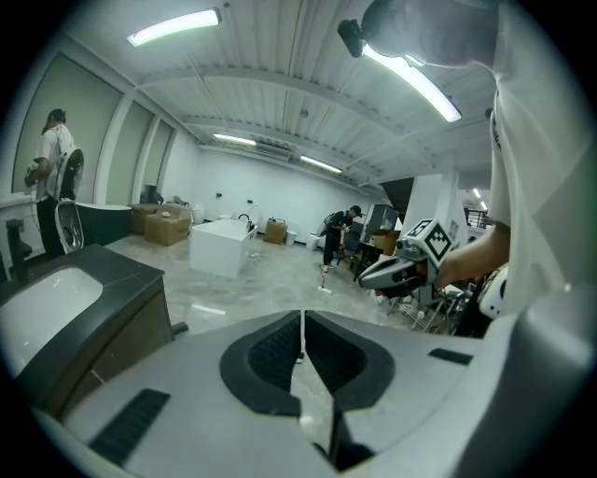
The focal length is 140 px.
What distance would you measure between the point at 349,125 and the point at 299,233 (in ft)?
11.904

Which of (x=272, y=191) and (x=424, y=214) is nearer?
(x=424, y=214)

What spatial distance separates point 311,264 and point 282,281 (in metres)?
1.266

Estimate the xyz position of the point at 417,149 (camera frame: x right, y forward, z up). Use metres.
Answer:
(1.977, 1.764, 1.564)

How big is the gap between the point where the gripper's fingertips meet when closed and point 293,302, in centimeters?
176.4

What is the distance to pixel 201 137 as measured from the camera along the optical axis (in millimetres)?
3210

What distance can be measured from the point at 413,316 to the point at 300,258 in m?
2.739

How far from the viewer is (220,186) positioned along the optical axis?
4.182 m

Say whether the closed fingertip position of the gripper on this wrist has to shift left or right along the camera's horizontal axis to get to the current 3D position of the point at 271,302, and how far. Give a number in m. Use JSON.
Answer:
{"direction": "left", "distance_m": 0.371}

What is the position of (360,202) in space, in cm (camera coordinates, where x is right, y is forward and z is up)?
(224.8, 512.8, 149.1)

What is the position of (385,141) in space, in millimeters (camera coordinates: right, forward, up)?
(1598, 2140, 1908)

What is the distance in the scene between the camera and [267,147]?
347.4 centimetres

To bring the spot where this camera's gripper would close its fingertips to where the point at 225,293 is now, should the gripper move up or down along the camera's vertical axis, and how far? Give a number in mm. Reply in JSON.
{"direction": "down", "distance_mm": 559}

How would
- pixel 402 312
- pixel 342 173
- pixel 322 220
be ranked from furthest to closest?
pixel 322 220 → pixel 342 173 → pixel 402 312

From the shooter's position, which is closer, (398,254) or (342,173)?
(398,254)

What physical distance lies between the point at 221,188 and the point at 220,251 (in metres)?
3.586

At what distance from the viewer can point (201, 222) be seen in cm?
384.8

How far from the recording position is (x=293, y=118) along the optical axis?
2267 millimetres

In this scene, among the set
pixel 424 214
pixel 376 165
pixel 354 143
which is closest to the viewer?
pixel 424 214

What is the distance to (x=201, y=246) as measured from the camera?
162.5cm

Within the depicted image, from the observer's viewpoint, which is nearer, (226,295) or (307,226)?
(226,295)

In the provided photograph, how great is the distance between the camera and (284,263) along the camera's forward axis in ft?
9.575

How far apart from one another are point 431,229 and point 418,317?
2.242 meters

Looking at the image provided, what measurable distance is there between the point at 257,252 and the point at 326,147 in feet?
10.073

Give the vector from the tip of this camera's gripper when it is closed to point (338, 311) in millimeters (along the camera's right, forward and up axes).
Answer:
(473, 1647, -909)

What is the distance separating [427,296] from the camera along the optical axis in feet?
0.700

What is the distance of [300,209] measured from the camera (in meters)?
4.854
